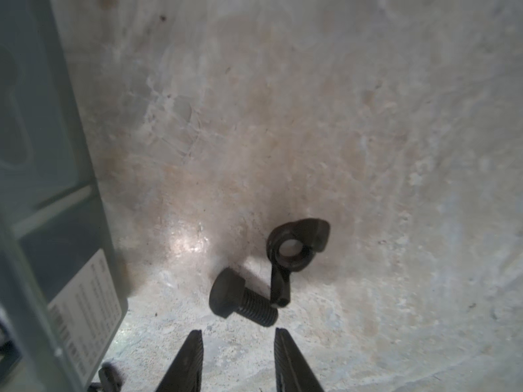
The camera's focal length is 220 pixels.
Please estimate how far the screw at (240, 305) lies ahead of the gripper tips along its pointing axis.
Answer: 0.4 in.
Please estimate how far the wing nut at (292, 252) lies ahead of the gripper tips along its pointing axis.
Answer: 0.8 in.
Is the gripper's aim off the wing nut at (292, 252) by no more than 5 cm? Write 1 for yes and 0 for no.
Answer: 1
